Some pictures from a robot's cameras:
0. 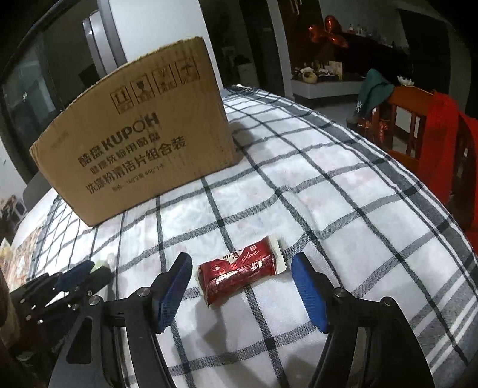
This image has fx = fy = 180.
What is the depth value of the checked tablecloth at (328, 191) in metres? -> The depth of the checked tablecloth at (328, 191) is 0.160 metres.
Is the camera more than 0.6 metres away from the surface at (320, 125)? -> No
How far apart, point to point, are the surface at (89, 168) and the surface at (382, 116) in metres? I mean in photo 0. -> The vector from the surface at (89, 168) to the surface at (382, 116) has a length of 0.541 metres.
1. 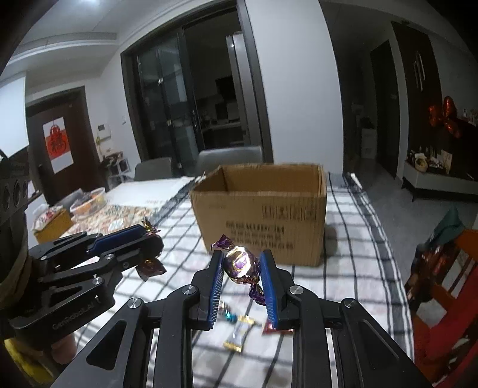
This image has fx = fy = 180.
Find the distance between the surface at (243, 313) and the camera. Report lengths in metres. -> From the viewpoint of this photo, the surface at (243, 313) is 0.256 metres away.
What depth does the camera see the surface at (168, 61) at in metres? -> The surface at (168, 61) sits 1.348 metres from the camera.
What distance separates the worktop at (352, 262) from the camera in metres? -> The camera sees the worktop at (352, 262) at a depth of 0.295 metres.
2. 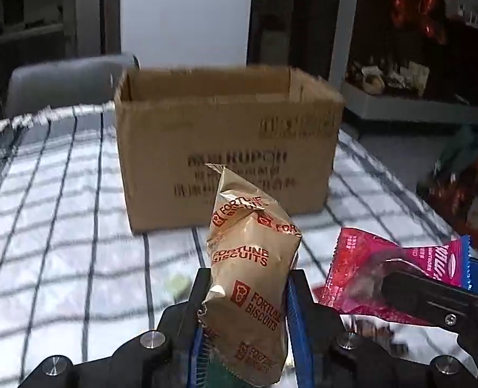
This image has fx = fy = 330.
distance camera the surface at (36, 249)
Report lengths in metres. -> The surface at (36, 249) is at a depth of 0.324 metres.
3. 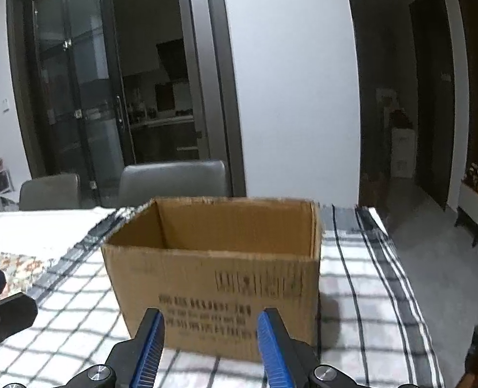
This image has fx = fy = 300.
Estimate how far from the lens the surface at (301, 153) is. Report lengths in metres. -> Relative to the camera, the surface at (301, 153) sits at a depth of 1.469 metres.
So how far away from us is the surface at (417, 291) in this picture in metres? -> From the lens, the surface at (417, 291) is about 1.414 metres away.
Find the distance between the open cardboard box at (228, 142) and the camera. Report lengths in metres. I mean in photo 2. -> The distance from the camera to the open cardboard box at (228, 142) is 0.317 metres.
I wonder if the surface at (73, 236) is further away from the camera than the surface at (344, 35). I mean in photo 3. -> No
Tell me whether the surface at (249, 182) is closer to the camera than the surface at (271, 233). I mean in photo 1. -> No
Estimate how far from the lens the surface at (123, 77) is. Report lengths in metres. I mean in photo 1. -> The scene depth at the surface at (123, 77) is 1.426 metres.
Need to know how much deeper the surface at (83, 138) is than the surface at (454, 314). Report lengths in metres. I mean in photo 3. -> The range offset of the surface at (83, 138) beyond the surface at (454, 314) is 0.588 metres.
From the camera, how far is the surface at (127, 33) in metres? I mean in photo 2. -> Looking through the camera, the surface at (127, 33) is about 1.284 metres away.
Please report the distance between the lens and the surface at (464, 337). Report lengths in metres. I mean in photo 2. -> The scene depth at the surface at (464, 337) is 0.093 metres.
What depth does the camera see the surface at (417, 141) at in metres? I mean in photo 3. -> In camera coordinates, the surface at (417, 141) has a depth of 3.015 metres.
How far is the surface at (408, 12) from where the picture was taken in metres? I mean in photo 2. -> Looking through the camera, the surface at (408, 12) is about 2.122 metres away.
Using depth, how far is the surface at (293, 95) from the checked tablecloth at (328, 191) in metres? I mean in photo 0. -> The real-world distance between the surface at (293, 95) and the checked tablecloth at (328, 191) is approximately 2.530 metres.
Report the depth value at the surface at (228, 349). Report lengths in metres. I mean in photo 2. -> The surface at (228, 349) appears at a camera distance of 0.096 metres.
